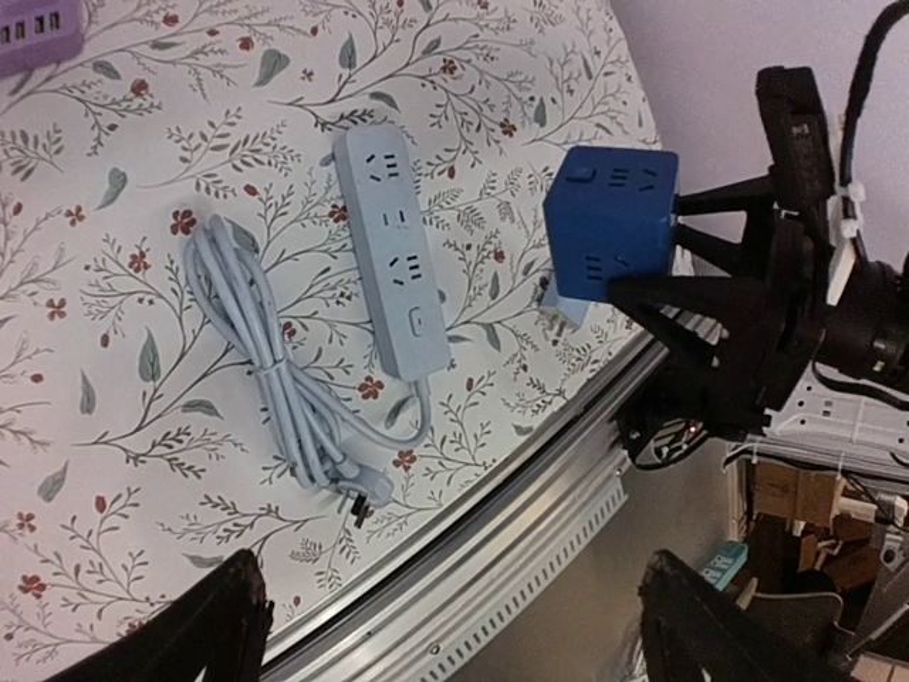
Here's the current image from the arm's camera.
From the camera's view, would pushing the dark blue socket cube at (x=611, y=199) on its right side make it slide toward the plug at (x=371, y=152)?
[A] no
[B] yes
B

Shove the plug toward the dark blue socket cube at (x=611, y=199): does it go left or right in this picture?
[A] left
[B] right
B

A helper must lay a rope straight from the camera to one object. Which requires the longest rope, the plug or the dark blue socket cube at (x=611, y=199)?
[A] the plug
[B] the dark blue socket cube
A

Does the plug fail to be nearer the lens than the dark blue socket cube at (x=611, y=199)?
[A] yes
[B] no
A

